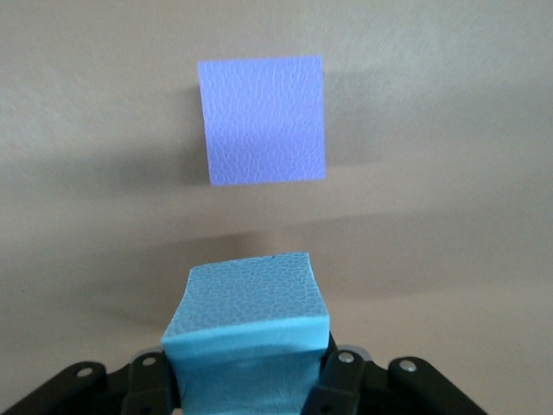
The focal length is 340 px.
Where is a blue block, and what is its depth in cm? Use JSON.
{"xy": [263, 104], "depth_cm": 15.9}
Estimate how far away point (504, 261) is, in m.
0.251
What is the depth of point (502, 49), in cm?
20.8
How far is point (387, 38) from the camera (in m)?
0.204
